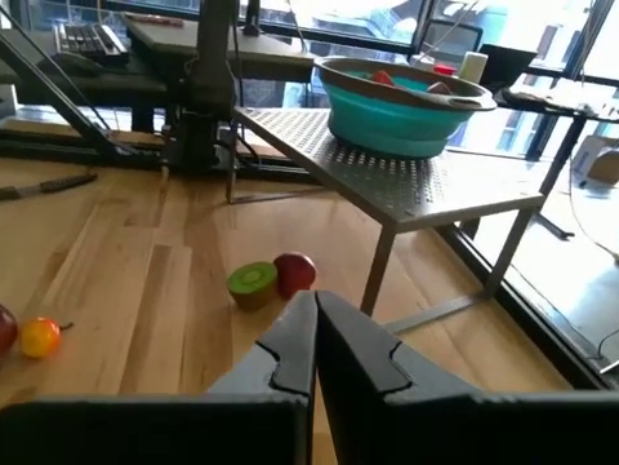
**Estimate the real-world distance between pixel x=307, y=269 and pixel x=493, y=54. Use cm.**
Estimated: 248.8 centimetres.

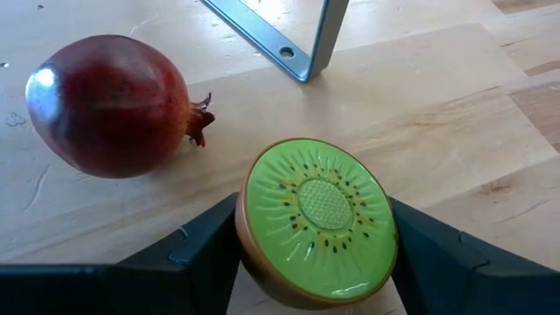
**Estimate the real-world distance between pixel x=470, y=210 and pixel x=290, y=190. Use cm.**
Estimated: 8.8 centimetres.

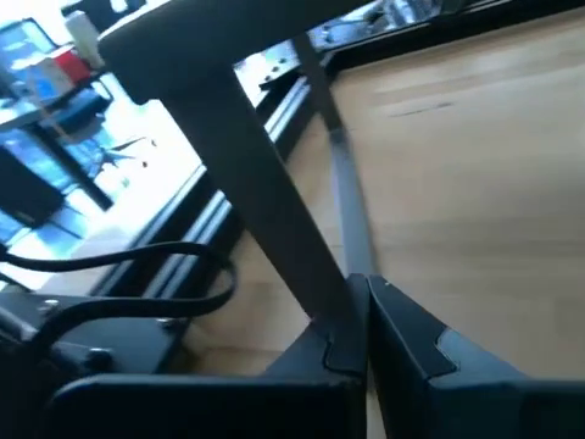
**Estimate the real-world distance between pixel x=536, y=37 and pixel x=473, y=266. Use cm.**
Estimated: 22.7 centimetres.

